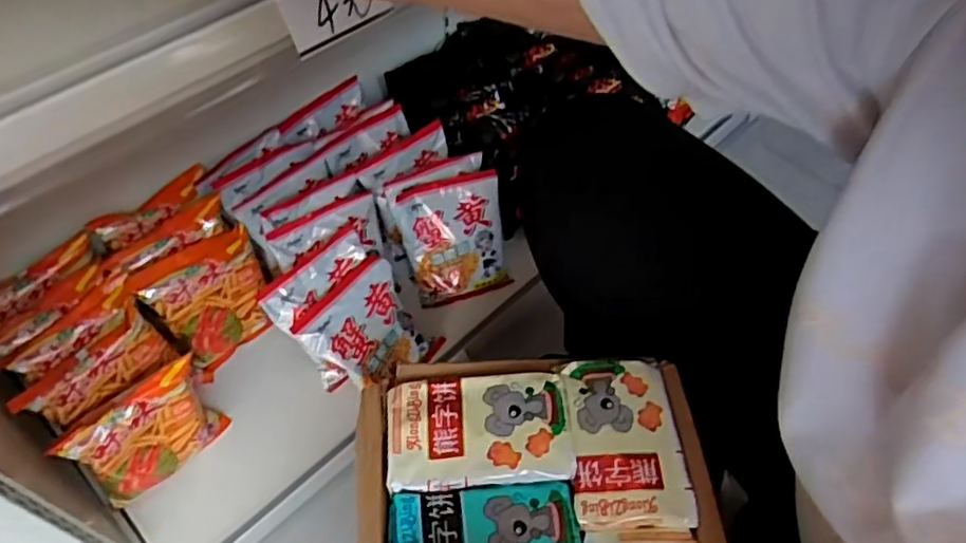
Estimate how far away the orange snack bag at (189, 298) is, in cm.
76.6
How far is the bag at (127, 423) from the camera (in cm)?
66.7
